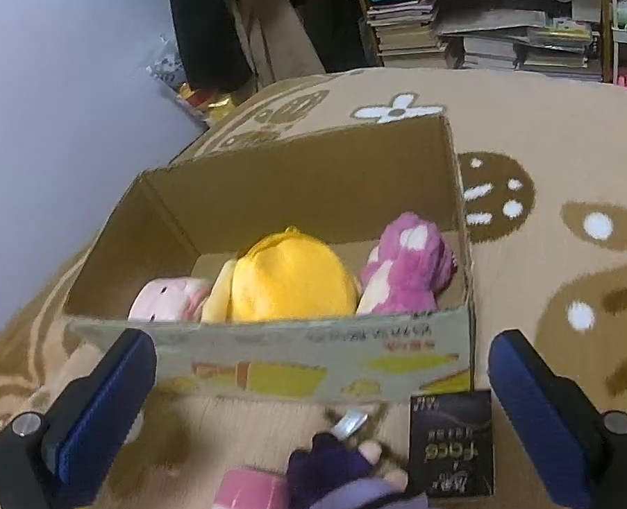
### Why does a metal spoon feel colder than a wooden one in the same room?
Metal conducts heat away from the hand more quickly than wood does.

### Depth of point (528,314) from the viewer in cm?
26.1 cm

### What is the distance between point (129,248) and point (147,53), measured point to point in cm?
113.6 cm

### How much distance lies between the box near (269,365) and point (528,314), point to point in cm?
17.2 cm

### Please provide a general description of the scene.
An open cardboard container holding several soft toys rests on a beige and brown patterned blanket, with a few other small items in front of it. The dark jaws of a gripper are visible on either side of the foreground. Stacks of books or papers and some hanging fabric can be seen in the background.

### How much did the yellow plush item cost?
The photo cannot show that.

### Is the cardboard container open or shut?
It is open.

